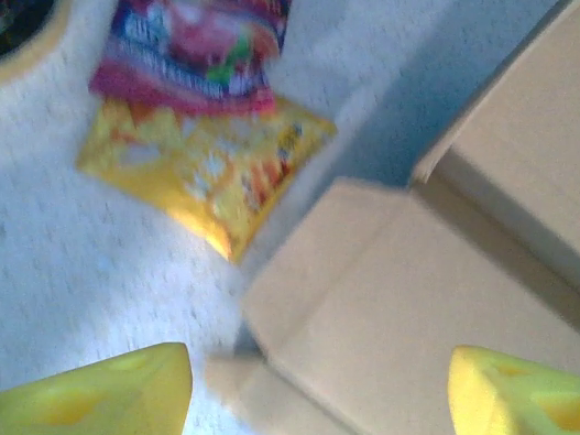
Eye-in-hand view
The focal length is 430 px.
In a NumPy image array indexed as img[row, col] with row 0 at the top, is the row index of the berry candy packet at 200,19 larger than that of the yellow snack packet at 218,172?
A: no
B: yes
A
Which image half, right or left, should the arm drop a lid in so it shares a side with the berry candy packet at 200,19?
A: right
B: left
B
